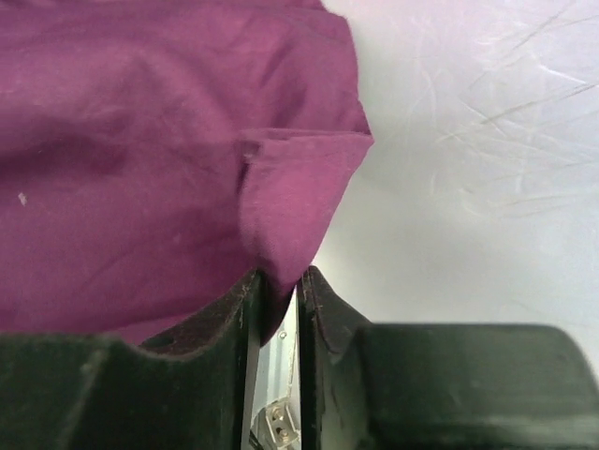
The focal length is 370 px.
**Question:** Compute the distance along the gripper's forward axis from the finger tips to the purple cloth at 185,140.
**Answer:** ~13.9 centimeters

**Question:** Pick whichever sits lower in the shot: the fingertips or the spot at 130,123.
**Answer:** The fingertips

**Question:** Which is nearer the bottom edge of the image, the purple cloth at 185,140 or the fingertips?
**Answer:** The fingertips

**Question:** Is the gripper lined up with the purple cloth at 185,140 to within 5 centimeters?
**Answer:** No

